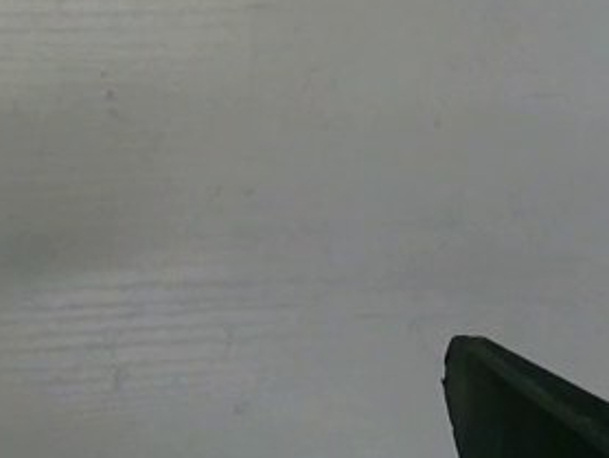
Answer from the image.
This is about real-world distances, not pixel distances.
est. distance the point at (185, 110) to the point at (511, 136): 4.1 inches
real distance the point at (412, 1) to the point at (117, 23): 3.4 inches
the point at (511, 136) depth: 10.7 inches
